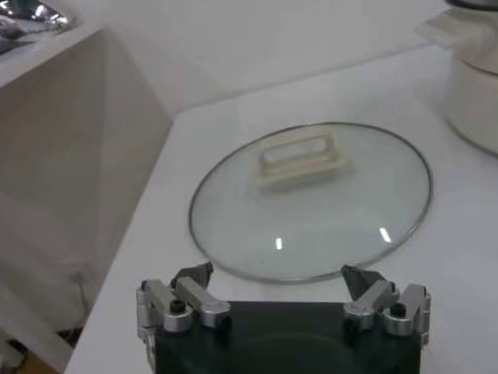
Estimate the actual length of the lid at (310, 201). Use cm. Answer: The overall length of the lid at (310, 201) works out to 27.0 centimeters.
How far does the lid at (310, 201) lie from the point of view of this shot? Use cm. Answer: The distance from the camera to the lid at (310, 201) comes out to 37.3 centimeters.
